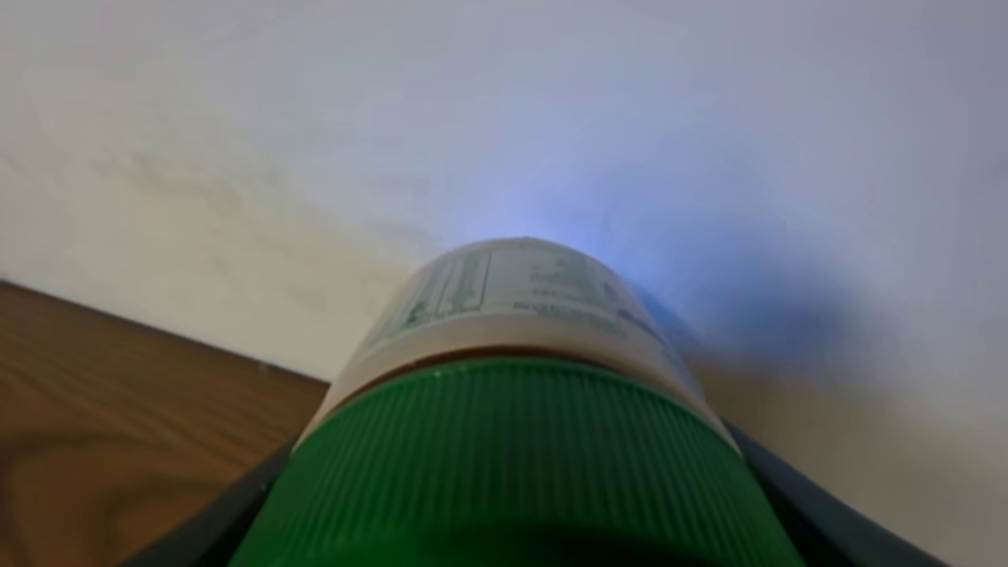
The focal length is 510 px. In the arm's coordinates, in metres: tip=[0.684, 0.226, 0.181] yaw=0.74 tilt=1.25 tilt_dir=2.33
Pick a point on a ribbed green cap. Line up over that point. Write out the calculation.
Ribbed green cap: pixel (512, 459)
Where the gripper would land: (498, 468)
Gap right in the picture ≈ 0.004 m
Gap up in the picture ≈ -0.017 m
Picture right, in the arm's axes = (cos(yaw), sin(yaw)) = (cos(0.74), sin(0.74)) = (0.738, 0.674)
Picture up, in the arm's axes = (-sin(yaw), cos(yaw)) = (-0.674, 0.738)
Move = gap right × picture right + gap up × picture up = 0.004 × (0.738, 0.674) + (-0.017) × (-0.674, 0.738) = (0.014, -0.010) m
Target = tip + move = (0.684, 0.226) + (0.014, -0.010) = (0.698, 0.216) m
Length of the move = √(0.014² + (-0.010)²) = 0.017 m
Lined up to begin with (within 0.02 m)? 0.017 < 0.02, so yes
